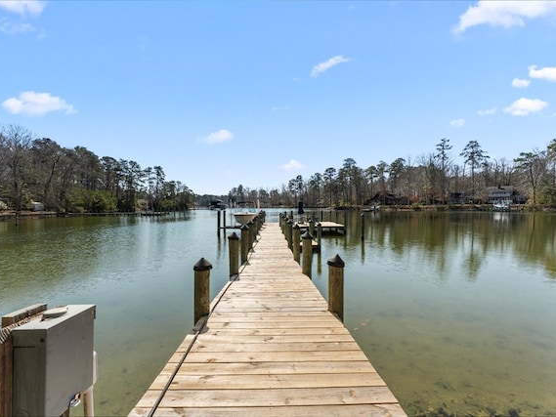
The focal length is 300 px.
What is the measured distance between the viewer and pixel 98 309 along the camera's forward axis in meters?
7.49

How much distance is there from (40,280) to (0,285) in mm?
952

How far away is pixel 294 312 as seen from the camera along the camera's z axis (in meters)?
4.78

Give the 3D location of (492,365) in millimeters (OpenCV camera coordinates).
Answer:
(3443, 2522, 4853)

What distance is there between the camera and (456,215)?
43.7 metres

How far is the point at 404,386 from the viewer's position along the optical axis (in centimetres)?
431

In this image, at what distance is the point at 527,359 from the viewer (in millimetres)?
5060

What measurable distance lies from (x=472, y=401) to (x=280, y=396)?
9.75ft

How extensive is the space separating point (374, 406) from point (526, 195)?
77224 mm

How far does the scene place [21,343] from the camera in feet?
3.74

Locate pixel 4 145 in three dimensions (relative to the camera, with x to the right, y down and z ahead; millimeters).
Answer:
(-34865, -8065, 38629)

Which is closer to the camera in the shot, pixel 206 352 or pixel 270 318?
pixel 206 352

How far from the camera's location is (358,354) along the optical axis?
3.34 meters

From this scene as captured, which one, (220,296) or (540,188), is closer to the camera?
(220,296)

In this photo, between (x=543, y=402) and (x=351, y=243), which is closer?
(x=543, y=402)

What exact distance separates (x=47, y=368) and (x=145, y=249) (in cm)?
1642

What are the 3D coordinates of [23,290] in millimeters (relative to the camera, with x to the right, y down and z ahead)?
(-7302, 2368, 8709)

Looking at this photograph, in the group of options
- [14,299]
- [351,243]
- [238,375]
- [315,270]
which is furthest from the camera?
[351,243]

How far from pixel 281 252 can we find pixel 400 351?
584cm

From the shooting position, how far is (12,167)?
124 ft

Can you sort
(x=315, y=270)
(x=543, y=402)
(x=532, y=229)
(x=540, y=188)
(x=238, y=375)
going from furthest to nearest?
(x=540, y=188), (x=532, y=229), (x=315, y=270), (x=543, y=402), (x=238, y=375)

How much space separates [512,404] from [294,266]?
17.4 ft

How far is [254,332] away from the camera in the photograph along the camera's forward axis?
13.2 ft
